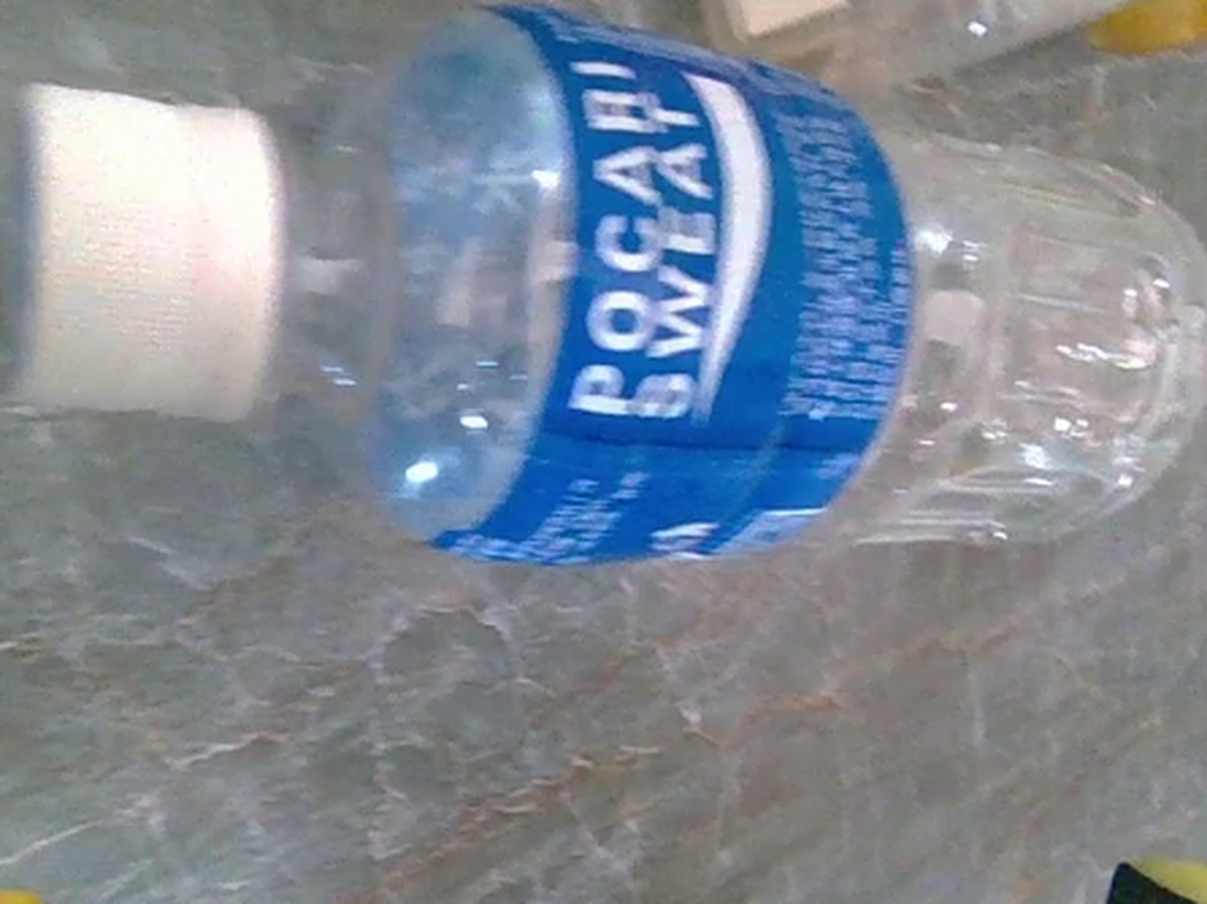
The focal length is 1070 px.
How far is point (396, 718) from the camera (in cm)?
16.4
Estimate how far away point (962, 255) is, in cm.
12.6
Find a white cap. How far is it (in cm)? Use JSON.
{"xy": [147, 293], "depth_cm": 9.2}
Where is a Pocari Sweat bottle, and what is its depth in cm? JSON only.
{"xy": [610, 293], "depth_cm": 9.9}
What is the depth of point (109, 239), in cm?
9.1
